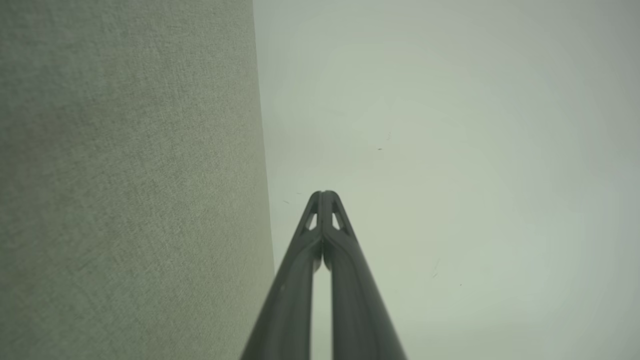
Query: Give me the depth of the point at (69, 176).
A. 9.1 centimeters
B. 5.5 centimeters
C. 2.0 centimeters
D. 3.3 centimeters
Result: A
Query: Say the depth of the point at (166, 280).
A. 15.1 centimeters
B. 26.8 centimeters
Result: A
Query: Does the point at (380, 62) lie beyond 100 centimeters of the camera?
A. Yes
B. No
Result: B
